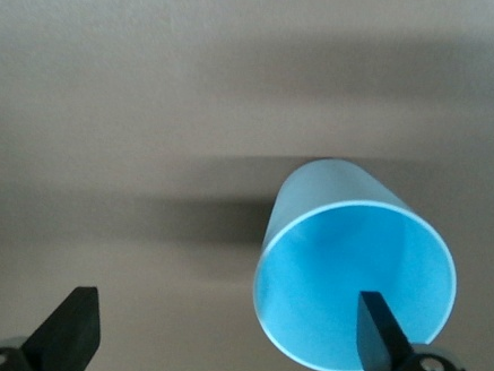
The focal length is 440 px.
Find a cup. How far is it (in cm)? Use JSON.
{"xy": [341, 239], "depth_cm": 24.9}
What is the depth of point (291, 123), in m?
0.23
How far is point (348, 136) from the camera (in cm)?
23.5
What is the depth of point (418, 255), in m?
0.19
